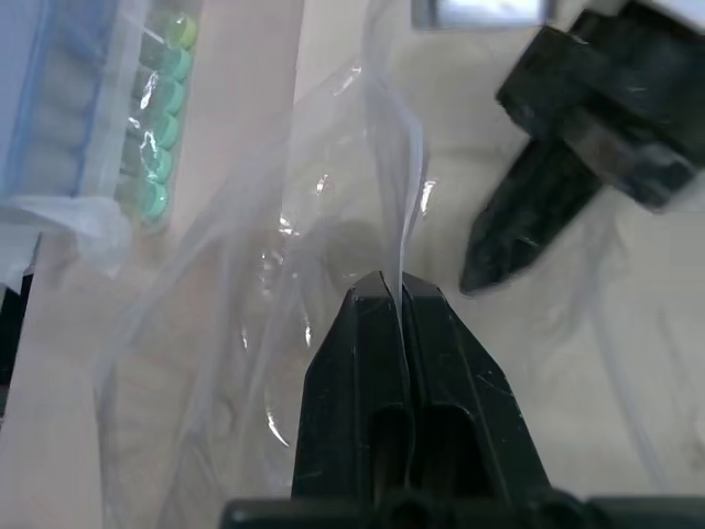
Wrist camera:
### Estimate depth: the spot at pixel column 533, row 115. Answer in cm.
Around 12.2cm

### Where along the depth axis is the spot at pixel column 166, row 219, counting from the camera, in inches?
Around 15.1in

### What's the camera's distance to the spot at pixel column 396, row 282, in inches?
Around 3.3in

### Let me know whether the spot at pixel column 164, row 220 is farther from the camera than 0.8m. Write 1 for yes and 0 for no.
0

